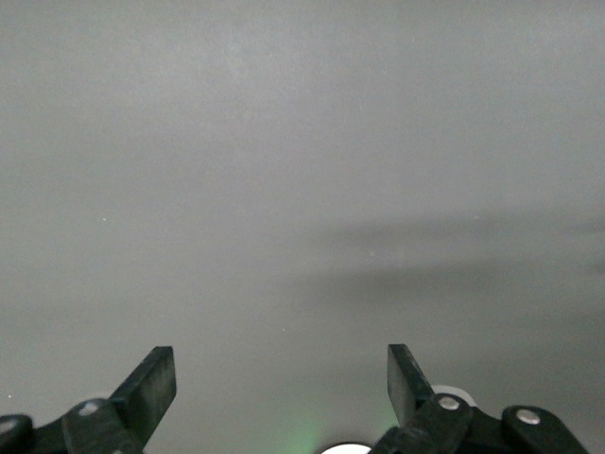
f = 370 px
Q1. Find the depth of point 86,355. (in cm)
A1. 61

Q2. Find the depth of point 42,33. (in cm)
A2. 48

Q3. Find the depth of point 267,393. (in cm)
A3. 62

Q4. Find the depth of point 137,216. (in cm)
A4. 54

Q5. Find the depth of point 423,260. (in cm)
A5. 55

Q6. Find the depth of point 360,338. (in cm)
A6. 59

